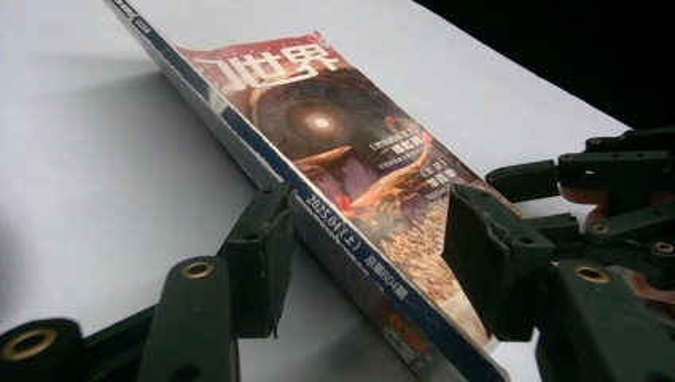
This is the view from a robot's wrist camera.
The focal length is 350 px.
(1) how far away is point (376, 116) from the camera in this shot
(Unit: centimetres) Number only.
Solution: 25.2
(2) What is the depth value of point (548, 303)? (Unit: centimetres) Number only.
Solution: 6.8
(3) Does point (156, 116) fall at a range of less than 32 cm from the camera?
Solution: yes
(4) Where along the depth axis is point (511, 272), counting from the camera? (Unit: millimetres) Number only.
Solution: 73
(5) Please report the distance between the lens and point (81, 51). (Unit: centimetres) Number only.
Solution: 23.6
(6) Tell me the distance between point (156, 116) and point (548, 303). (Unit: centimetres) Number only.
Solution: 21.8
